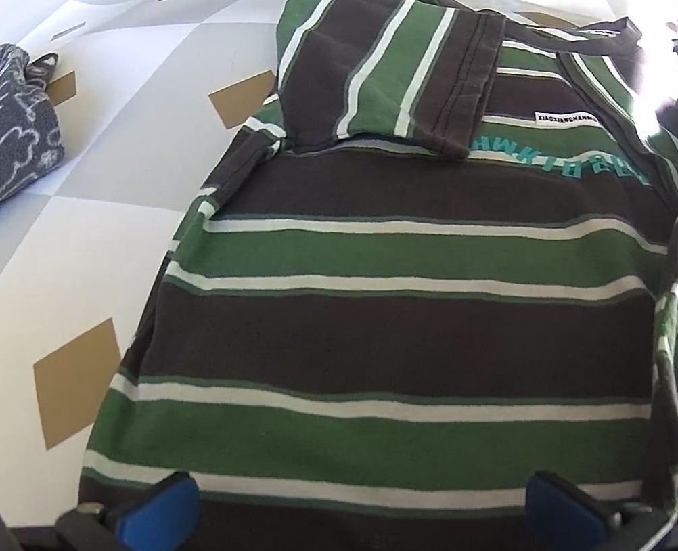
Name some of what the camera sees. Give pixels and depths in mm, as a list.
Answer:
- striped shirt (392, 327): 189 mm
- teal lettering (562, 160): 247 mm

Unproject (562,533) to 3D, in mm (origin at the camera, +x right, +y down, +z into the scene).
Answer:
(55, 61, 102)

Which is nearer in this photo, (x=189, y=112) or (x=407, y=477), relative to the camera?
(x=407, y=477)

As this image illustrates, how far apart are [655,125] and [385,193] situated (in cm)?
19.3

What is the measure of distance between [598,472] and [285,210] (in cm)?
17.0

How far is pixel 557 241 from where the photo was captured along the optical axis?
21.3 cm

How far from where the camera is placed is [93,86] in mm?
322

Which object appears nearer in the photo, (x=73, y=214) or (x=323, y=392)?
(x=323, y=392)

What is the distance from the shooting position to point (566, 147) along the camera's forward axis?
25.2 centimetres

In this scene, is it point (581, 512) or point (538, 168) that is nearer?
point (581, 512)

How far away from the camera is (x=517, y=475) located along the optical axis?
0.153 meters

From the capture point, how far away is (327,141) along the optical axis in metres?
0.249

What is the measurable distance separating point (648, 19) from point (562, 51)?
29.2 cm

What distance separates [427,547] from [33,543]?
0.382ft

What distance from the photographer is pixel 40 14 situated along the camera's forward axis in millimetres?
526

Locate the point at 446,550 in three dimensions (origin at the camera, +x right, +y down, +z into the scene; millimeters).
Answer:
(34, 86, 140)

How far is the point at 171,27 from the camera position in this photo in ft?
1.179

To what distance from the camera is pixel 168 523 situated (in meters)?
0.110
